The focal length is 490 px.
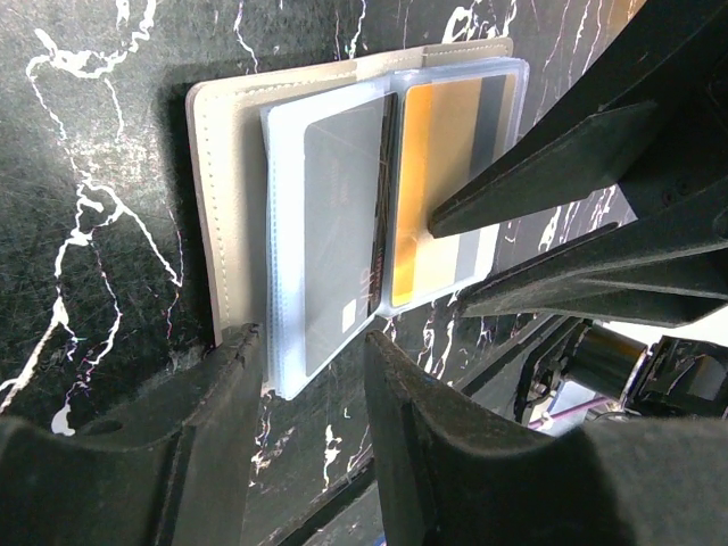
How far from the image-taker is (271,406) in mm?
187

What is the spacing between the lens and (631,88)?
147 mm

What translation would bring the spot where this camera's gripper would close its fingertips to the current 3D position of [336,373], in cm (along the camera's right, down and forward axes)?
(0.4, 2.5, 6.5)

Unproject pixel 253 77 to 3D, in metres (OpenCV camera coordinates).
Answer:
(-0.028, -0.050, 0.124)

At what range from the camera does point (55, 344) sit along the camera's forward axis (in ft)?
0.370

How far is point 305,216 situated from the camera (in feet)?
0.456

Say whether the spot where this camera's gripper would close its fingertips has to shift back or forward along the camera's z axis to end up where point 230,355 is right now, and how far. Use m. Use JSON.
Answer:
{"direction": "back", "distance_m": 0.036}

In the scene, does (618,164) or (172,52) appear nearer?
(172,52)

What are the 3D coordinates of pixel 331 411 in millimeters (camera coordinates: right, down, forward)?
(-15, 63, 222)

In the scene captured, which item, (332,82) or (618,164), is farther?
(618,164)

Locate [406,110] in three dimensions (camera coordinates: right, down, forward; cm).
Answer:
(1.3, -5.2, 16.1)

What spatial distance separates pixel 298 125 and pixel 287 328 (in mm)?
59

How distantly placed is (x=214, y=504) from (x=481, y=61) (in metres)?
0.181

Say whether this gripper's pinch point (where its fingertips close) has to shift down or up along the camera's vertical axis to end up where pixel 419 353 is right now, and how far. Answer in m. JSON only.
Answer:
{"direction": "down", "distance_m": 0.024}

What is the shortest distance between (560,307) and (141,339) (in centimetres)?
13.8

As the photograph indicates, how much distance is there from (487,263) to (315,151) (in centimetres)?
12.7

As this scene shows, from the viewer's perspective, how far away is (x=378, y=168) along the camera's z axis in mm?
164

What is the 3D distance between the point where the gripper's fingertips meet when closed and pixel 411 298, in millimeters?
67

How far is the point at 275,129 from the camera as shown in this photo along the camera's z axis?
119 mm

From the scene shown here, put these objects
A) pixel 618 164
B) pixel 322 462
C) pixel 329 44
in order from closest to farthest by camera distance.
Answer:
pixel 329 44, pixel 618 164, pixel 322 462

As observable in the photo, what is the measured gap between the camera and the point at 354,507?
0.943 feet

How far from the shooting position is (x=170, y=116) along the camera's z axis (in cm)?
11.6

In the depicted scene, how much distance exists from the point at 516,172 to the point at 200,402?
12.8cm

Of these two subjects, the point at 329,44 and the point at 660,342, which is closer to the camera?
the point at 329,44

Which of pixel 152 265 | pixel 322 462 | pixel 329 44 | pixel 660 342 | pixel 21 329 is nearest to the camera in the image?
pixel 21 329

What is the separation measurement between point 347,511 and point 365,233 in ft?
0.617

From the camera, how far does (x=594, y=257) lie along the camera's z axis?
0.488 ft
